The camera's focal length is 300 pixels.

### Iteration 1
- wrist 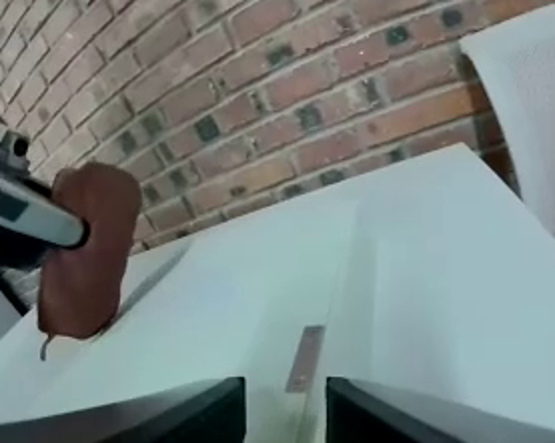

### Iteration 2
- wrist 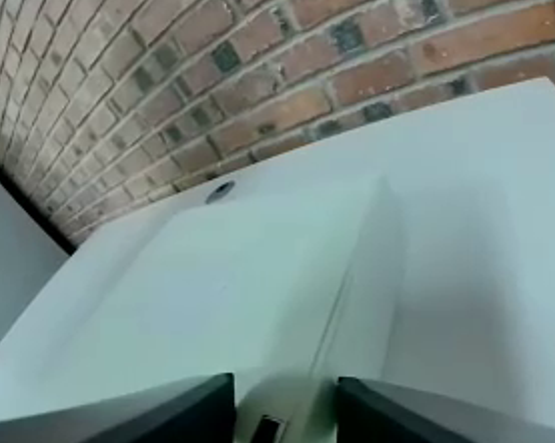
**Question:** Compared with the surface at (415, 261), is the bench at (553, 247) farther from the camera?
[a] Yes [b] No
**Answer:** b

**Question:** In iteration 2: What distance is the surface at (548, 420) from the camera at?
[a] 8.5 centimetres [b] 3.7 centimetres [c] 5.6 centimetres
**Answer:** a

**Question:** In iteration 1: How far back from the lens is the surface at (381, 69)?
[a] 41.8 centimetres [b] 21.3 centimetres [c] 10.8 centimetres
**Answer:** a

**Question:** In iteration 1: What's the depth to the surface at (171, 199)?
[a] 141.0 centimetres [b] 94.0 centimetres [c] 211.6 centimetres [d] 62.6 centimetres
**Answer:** d

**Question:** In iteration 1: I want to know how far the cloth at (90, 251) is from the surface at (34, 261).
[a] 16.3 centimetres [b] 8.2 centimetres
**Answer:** b

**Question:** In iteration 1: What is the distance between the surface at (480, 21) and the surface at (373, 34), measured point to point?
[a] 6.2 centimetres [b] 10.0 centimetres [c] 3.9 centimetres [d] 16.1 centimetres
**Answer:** d

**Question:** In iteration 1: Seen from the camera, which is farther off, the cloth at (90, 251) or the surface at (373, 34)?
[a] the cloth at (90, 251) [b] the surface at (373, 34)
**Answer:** b

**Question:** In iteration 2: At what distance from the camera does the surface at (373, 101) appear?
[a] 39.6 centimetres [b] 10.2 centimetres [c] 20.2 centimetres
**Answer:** a

